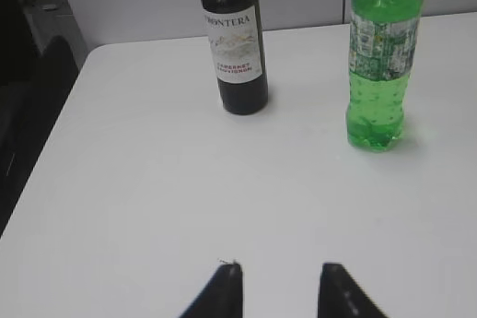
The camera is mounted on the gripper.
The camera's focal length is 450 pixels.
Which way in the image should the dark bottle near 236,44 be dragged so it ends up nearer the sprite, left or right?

Right.

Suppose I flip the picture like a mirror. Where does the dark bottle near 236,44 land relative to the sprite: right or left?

Right.

